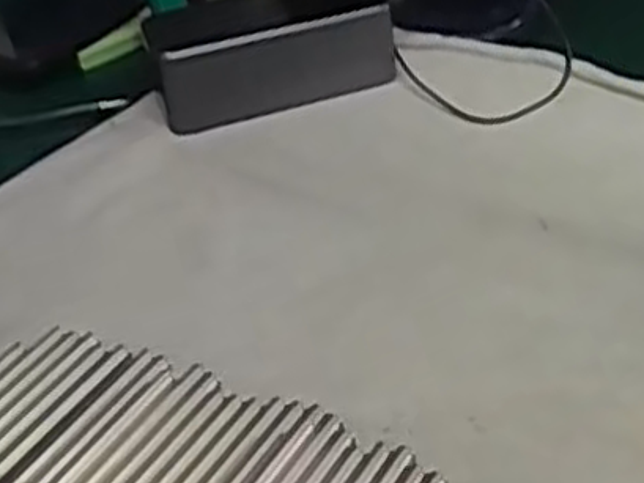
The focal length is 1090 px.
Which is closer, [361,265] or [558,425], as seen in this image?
[558,425]

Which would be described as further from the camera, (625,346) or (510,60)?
(510,60)

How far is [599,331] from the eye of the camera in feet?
1.44

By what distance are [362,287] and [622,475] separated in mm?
160

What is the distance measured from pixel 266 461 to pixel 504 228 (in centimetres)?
17.2

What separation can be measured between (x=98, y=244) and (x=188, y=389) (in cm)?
12.3

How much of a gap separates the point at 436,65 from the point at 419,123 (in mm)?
80

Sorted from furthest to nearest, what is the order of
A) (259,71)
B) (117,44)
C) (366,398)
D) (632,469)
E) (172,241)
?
(117,44), (259,71), (172,241), (366,398), (632,469)

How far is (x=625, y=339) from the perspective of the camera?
1.421 feet

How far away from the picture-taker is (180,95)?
0.59 m

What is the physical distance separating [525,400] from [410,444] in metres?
0.05

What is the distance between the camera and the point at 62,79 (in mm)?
665

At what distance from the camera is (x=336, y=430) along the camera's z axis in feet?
1.32

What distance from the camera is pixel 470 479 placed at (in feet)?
1.24

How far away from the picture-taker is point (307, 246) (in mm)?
515

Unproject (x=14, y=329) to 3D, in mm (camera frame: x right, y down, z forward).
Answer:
(-132, 38, 476)

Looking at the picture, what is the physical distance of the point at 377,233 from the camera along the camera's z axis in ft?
1.69

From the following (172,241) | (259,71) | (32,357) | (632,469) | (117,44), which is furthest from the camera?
(117,44)

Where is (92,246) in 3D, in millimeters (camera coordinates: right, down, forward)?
(-109, 2, 523)

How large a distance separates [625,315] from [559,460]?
90mm

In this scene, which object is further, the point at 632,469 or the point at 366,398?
the point at 366,398

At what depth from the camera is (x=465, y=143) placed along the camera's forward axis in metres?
0.56

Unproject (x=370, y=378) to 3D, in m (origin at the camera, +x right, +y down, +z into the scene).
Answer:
(0.019, 0.054, 0.426)
